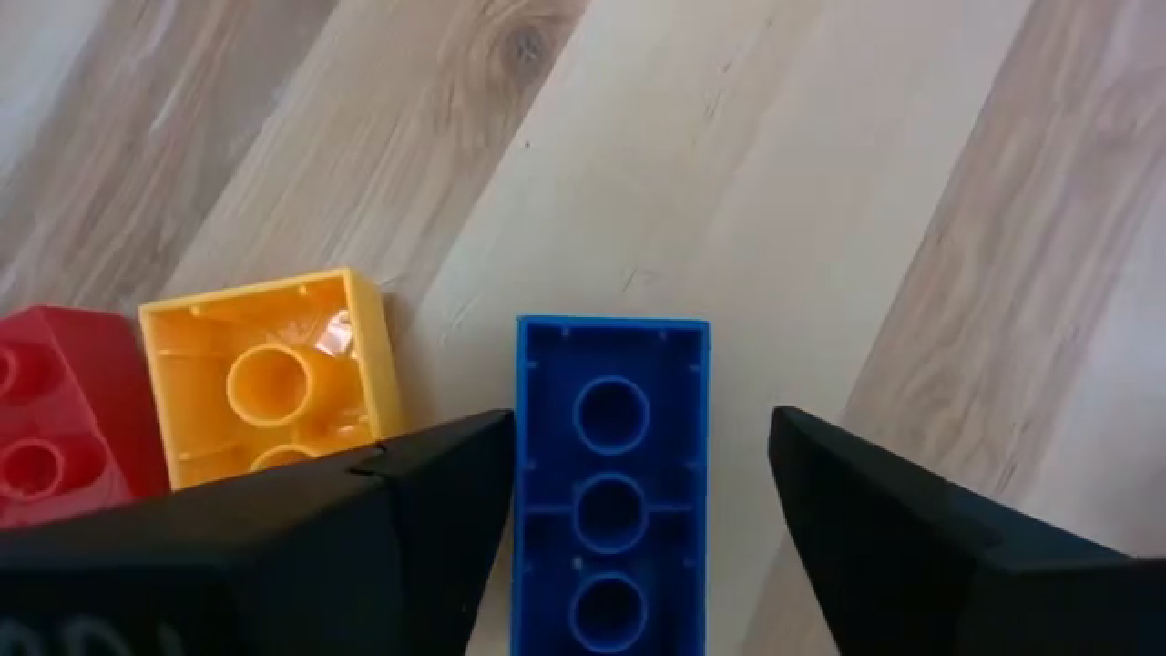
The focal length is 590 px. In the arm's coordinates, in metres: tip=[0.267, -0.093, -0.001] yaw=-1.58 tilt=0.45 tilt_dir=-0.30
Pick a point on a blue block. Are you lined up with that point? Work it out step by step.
Blue block: pixel (613, 372)
Going straight down, the gripper lands at: (643, 436)
Offset right in the picture ≈ -0.006 m
Offset up in the picture ≈ 0.011 m
Picture right, in the arm's axes = (cos(yaw), sin(yaw)) = (cos(-1.58), sin(-1.58)) = (-0.009, -1.000)
Picture up, in the arm's axes = (-sin(yaw), cos(yaw)) = (1.000, -0.009)
Move = offset right × picture right + offset up × picture up = -0.006 × (-0.009, -1.000) + 0.011 × (1.000, -0.009) = (0.011, 0.006) m
Goal = tip + move = (0.267, -0.093) + (0.011, 0.006) = (0.278, -0.087) m
Distance to move = √(0.011² + 0.006²) = 0.013 m
Lined up (within 0.02 m)? 0.013 < 0.02, so yes
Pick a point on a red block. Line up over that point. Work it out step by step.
Red block: pixel (82, 463)
Going straight down, the gripper lands at: (643, 436)
Offset right in the picture ≈ -0.095 m
Offset up in the picture ≈ -0.004 m
Picture right, in the arm's axes = (cos(yaw), sin(yaw)) = (cos(-1.58), sin(-1.58)) = (-0.009, -1.000)
Picture up, in the arm's axes = (-sin(yaw), cos(yaw)) = (1.000, -0.009)
Move = offset right × picture right + offset up × picture up = -0.095 × (-0.009, -1.000) + (-0.004) × (1.000, -0.009) = (-0.003, 0.095) m
Goal = tip + move = (0.267, -0.093) + (-0.003, 0.095) = (0.264, 0.002) m
Distance to move = √((-0.003)² + 0.095²) = 0.095 m
Already lined up (within 0.02 m)? 0.095 ≥ 0.02, so no
